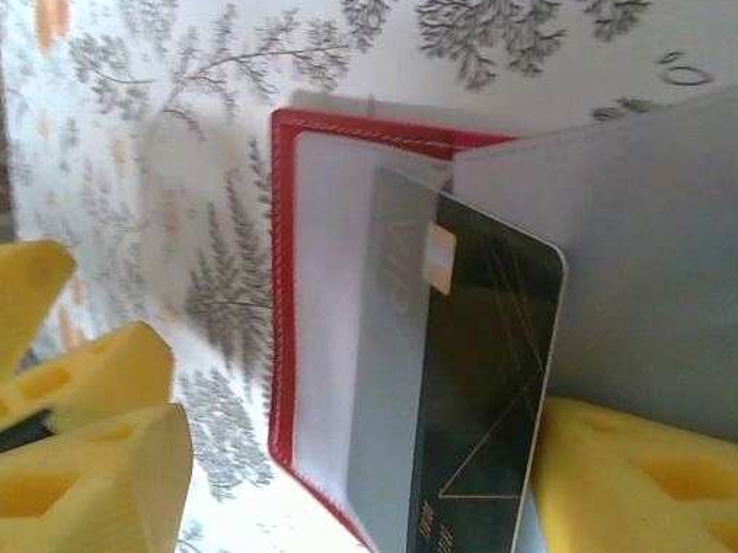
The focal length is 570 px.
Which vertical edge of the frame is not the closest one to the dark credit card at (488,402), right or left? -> left
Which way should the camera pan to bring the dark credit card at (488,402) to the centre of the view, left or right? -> right
